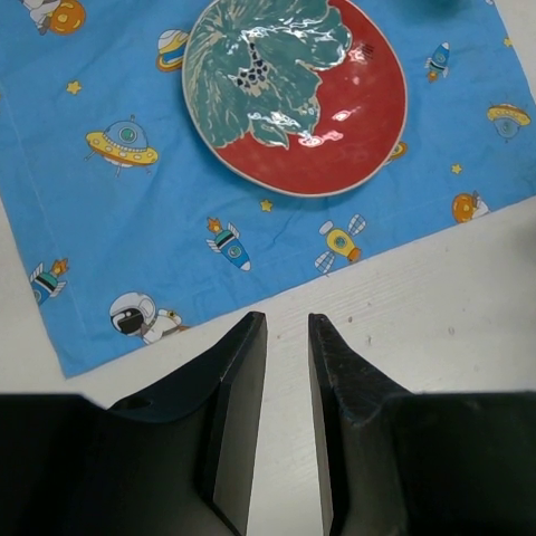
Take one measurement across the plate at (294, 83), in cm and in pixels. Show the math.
Physical size ~ 21.2 cm
Edge pixels: (185, 98), (405, 98)
Apparent size = 405 - 185 = 220 px
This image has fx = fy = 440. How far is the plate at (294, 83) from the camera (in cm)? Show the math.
Distance from the camera = focal length * physical size / apparent size = 440 * 21.2 / 220 = 42.4 cm
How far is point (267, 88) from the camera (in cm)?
41.2
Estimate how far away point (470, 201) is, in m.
0.46
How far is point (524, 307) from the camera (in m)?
0.47
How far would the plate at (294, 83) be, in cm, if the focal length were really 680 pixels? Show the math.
Distance from the camera = focal length * physical size / apparent size = 680 * 21.2 / 220 = 65.5 cm
